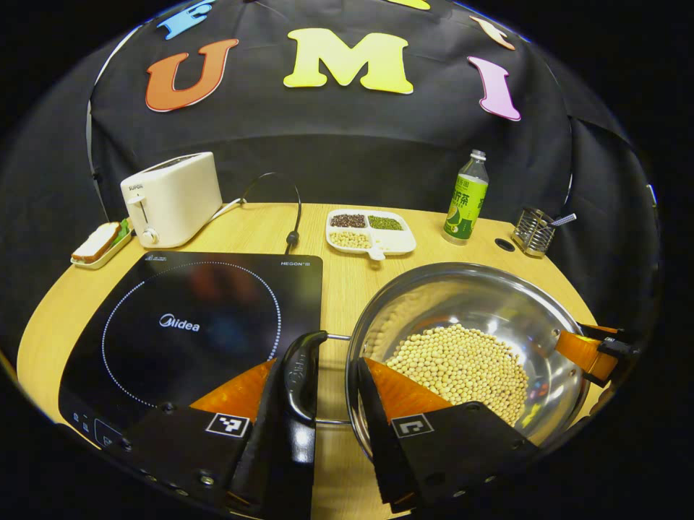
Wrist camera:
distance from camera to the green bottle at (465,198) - 352 millimeters
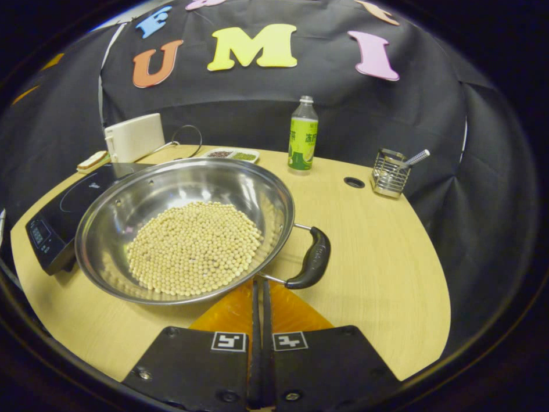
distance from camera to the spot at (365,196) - 383 millimeters
